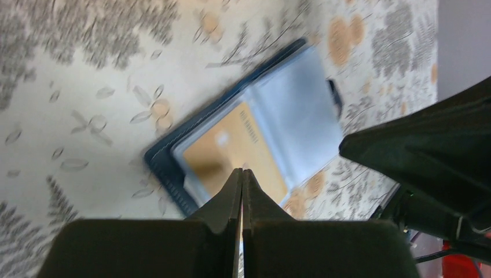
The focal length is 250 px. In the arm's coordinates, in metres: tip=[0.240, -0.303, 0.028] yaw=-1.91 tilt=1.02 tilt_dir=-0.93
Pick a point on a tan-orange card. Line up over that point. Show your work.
Tan-orange card: pixel (230, 147)
Spot straight below the gripper: (220, 167)
Offset right in the picture ≈ -0.001 m
Offset up in the picture ≈ 0.015 m
Picture right, in the arm's axes = (cos(yaw), sin(yaw)) = (cos(-1.91), sin(-1.91)) = (-0.333, -0.943)
Picture up, in the arm's axes = (-sin(yaw), cos(yaw)) = (0.943, -0.333)
Move = offset right × picture right + offset up × picture up = -0.001 × (-0.333, -0.943) + 0.015 × (0.943, -0.333) = (0.014, -0.004) m
New position = tip + move = (0.240, -0.303) + (0.014, -0.004) = (0.254, -0.307) m
Distance to move = √(0.014² + (-0.004)²) = 0.015 m
Lined up to begin with (within 0.02 m)? 0.015 < 0.02, so yes
